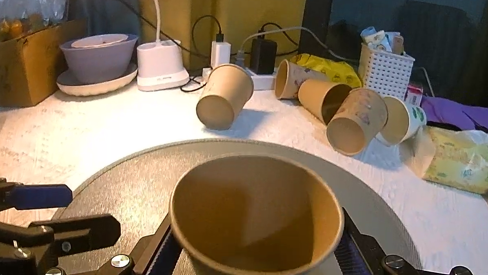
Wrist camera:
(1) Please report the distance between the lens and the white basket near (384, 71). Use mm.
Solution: ~433 millimetres
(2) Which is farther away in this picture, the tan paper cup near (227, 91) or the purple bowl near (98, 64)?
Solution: the purple bowl
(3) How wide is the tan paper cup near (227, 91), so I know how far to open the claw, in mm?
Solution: ~57 millimetres
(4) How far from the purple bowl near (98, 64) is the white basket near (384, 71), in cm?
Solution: ~53.6 centimetres
